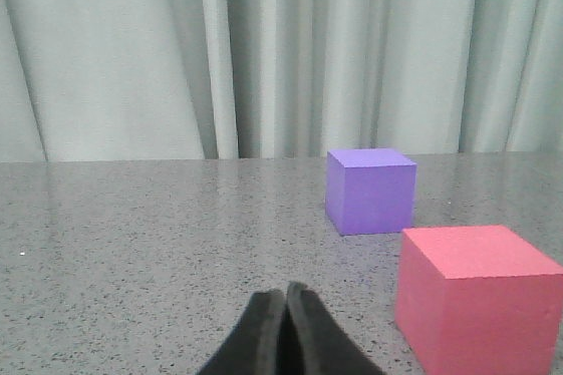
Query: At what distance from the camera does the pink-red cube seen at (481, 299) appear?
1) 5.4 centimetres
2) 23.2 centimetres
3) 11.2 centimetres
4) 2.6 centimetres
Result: 2)
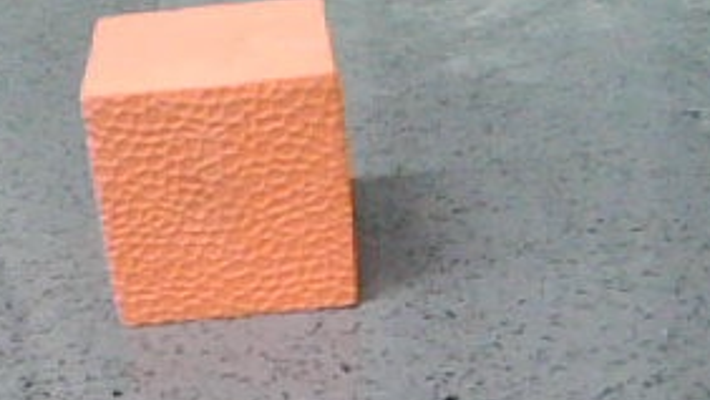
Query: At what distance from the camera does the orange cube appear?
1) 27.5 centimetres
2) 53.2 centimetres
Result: 1)
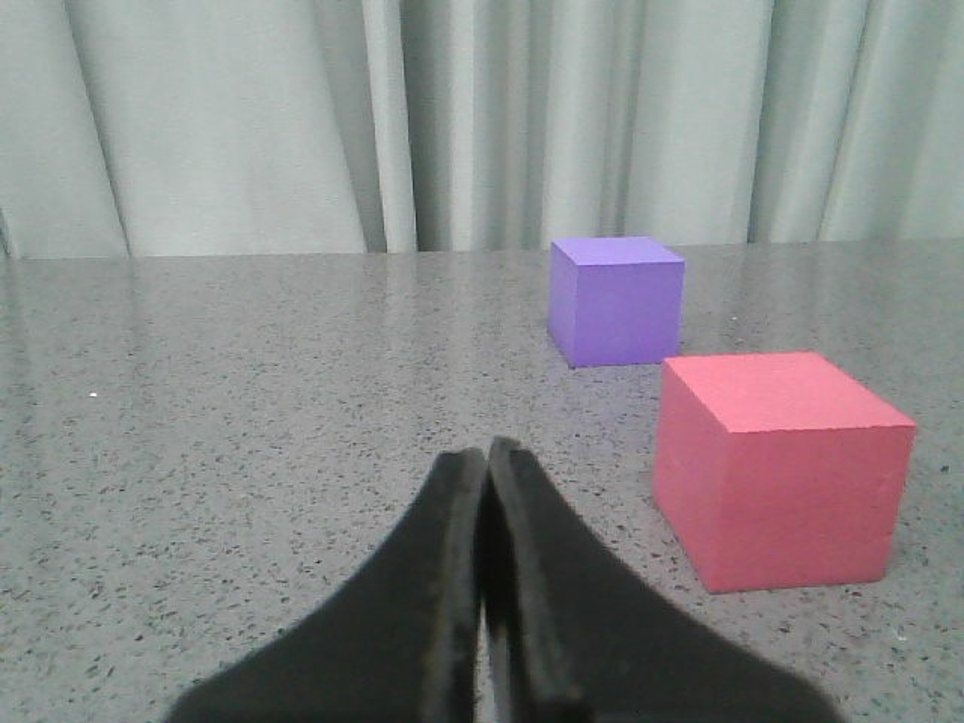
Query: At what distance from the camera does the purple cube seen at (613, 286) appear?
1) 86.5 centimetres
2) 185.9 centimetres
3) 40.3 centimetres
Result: 3)
